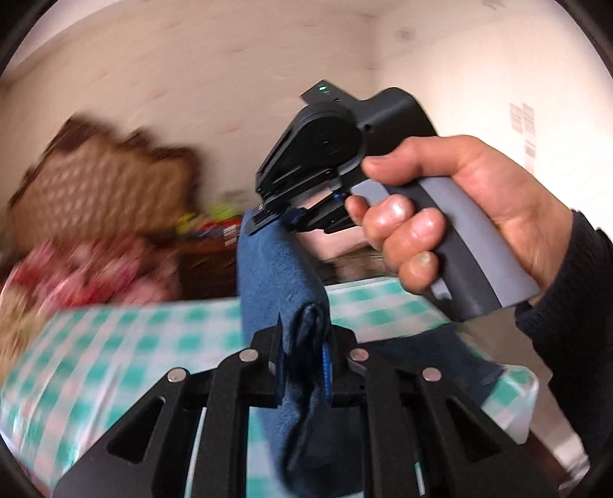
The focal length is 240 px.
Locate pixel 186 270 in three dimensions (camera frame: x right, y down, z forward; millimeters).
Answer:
(-623, 94, 1114)

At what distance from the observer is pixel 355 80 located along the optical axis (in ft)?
4.543

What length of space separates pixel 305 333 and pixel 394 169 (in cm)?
8.7

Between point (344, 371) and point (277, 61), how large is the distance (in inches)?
69.29

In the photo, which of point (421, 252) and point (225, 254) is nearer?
point (421, 252)

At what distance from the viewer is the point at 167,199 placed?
129.5cm

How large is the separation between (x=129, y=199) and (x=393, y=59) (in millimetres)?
2001

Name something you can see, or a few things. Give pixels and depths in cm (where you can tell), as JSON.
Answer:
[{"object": "pants", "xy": [276, 275]}, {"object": "dark sleeve", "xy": [567, 307]}, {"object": "checked sheet", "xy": [126, 344], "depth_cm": 41.3}]

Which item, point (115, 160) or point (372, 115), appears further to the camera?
point (115, 160)

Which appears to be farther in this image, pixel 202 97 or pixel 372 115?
pixel 202 97

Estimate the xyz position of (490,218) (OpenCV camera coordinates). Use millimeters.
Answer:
(88, -16, 86)

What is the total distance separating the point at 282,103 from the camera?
1358mm

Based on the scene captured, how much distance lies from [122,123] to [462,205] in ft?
6.165

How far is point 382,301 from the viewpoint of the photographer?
0.611 metres

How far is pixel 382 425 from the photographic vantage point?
0.048 metres

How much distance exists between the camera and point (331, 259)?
85.1 centimetres

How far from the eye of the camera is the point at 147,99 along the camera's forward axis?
1070mm

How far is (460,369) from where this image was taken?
1.013ft
